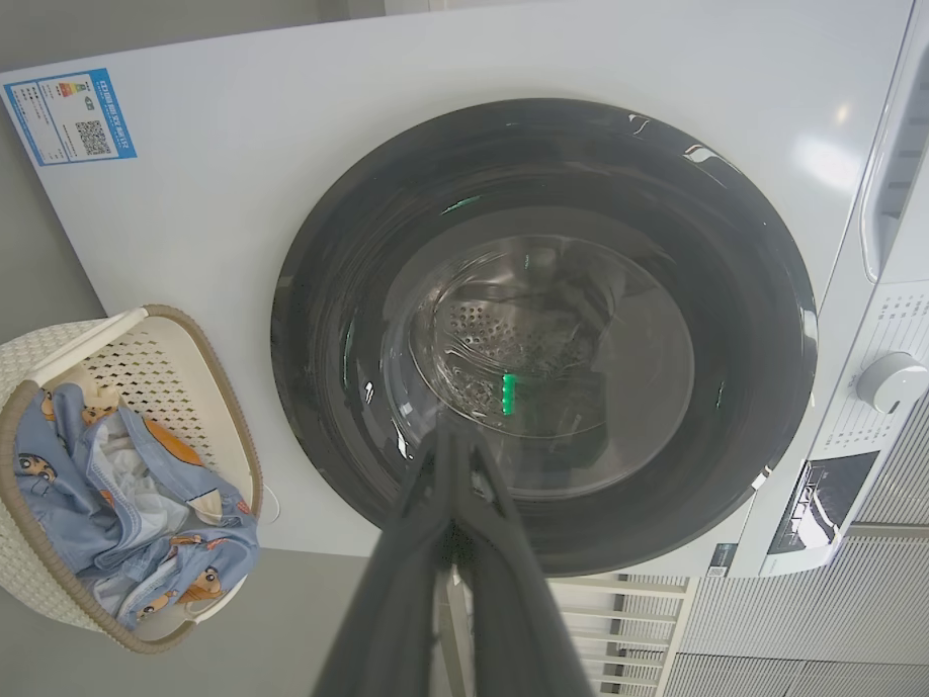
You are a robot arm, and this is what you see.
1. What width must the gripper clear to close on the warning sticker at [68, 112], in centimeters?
6.7 centimeters
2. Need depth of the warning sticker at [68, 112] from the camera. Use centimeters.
40.1 centimeters
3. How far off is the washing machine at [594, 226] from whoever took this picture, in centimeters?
40.1 centimeters
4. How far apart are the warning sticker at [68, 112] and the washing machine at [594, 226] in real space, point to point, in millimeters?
437 millimeters
